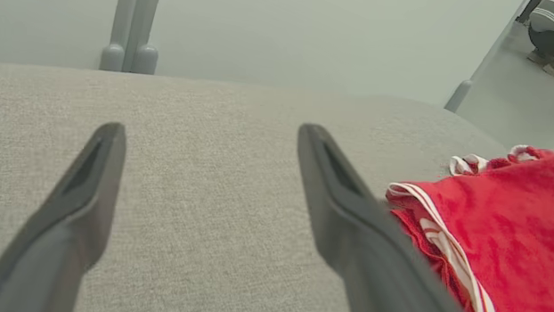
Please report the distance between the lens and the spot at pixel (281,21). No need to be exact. 82 centimeters
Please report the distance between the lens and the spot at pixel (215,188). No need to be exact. 31 centimeters
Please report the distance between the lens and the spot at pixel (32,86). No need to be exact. 32 centimeters
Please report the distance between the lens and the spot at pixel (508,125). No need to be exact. 202 centimeters
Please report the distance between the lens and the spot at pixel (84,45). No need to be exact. 65 centimeters
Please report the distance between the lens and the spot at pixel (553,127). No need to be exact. 219 centimeters
